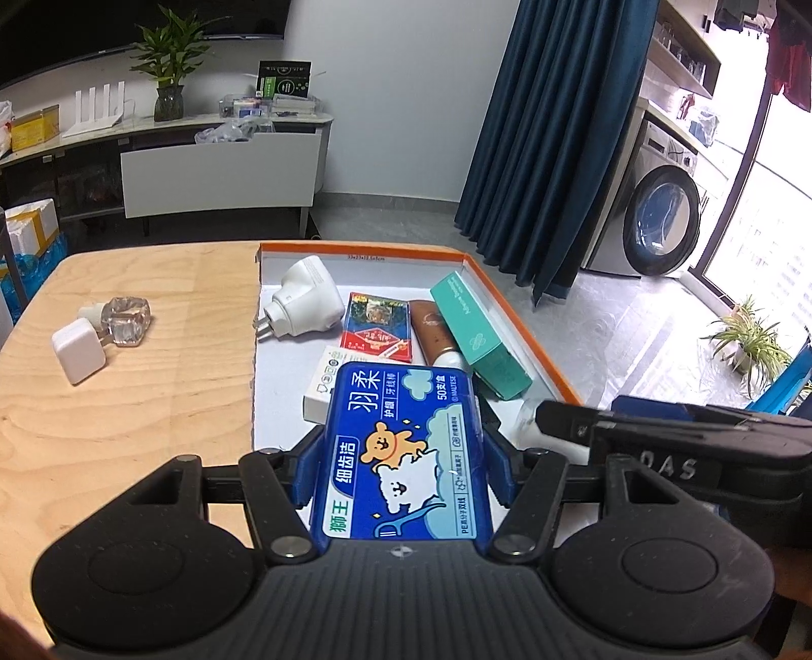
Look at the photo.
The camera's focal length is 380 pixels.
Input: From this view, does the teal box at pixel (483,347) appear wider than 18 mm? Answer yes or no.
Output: Yes.
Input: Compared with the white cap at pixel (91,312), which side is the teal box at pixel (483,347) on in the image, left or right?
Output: Right.
